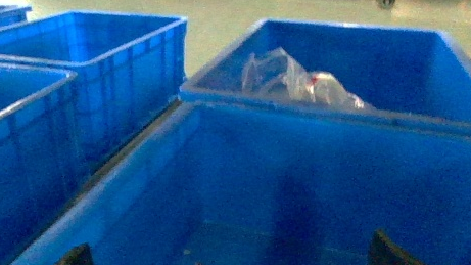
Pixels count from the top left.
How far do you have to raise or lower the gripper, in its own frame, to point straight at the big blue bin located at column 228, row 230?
down by 24.5 cm
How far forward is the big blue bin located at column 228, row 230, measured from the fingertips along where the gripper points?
31.0 cm
